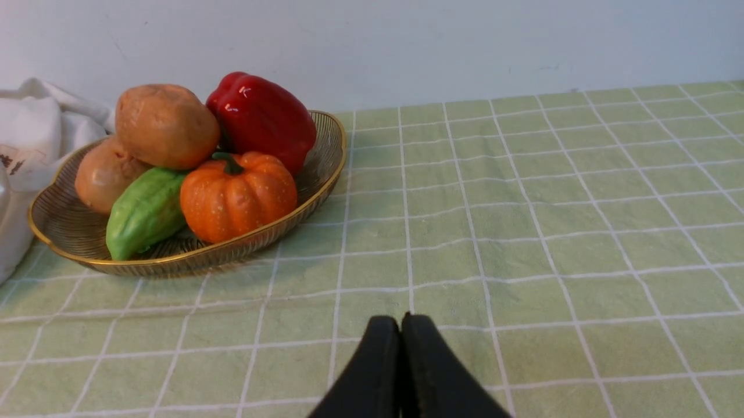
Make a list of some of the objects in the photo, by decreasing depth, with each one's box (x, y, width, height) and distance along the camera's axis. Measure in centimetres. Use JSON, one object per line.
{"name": "white cloth", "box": [0, 78, 115, 206], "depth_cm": 49.7}
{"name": "red bell pepper", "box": [206, 71, 110, 105], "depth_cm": 41.1}
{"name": "brown wicker basket", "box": [28, 111, 319, 166], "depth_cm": 40.7}
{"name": "brown potato", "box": [75, 135, 77, 79], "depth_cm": 40.5}
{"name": "green vegetable", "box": [106, 167, 82, 94], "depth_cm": 37.8}
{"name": "brown potato", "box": [115, 84, 106, 86], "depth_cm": 36.7}
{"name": "orange pumpkin", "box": [180, 152, 118, 91], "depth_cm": 35.7}

